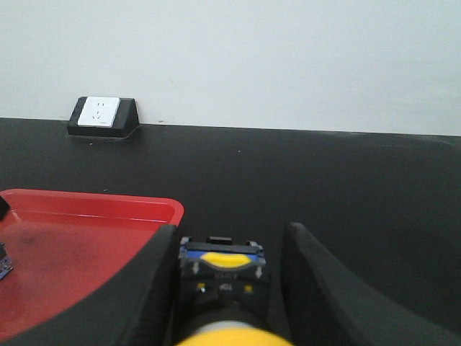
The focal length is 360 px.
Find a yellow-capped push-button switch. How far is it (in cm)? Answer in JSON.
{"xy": [220, 259], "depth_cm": 9.2}
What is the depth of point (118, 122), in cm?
84.5
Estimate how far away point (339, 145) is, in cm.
77.3
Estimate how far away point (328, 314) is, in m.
0.072
